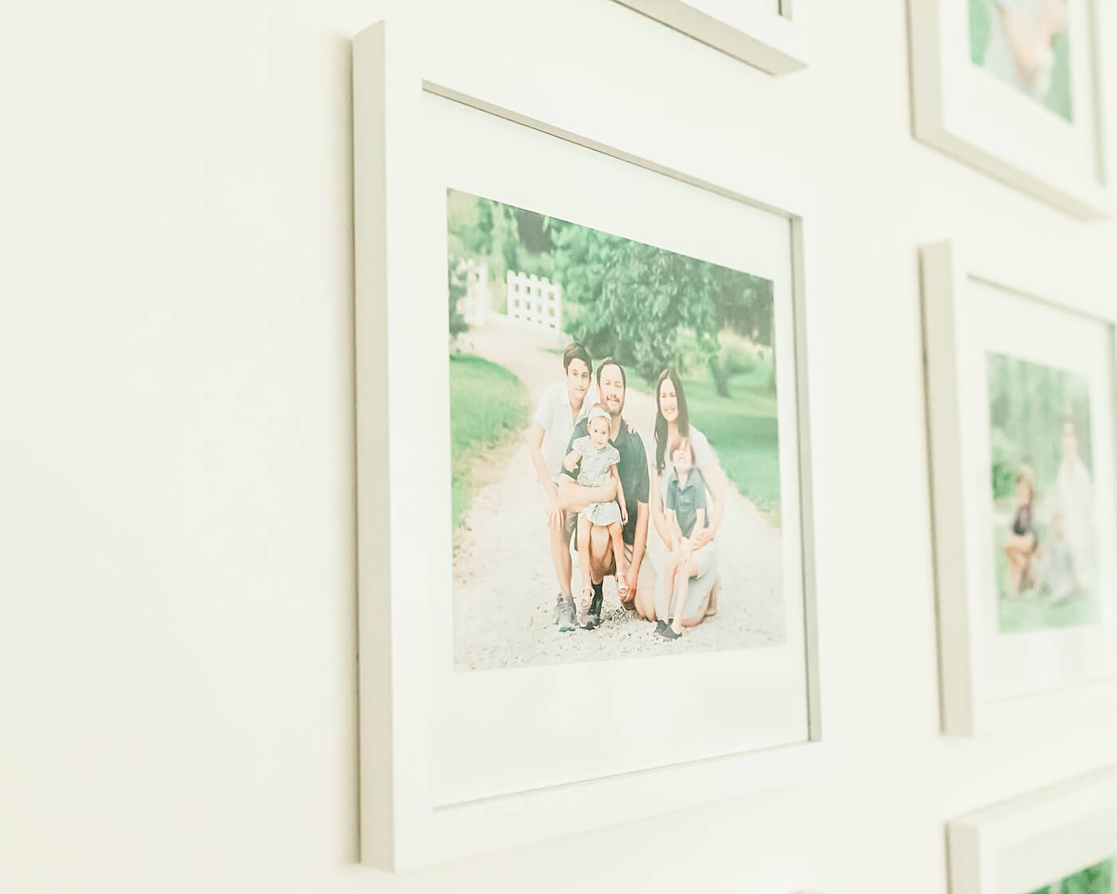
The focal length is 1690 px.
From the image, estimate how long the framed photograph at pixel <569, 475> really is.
32.0 centimetres
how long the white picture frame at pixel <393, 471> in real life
35.0 centimetres
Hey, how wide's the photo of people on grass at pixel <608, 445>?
20.7 centimetres
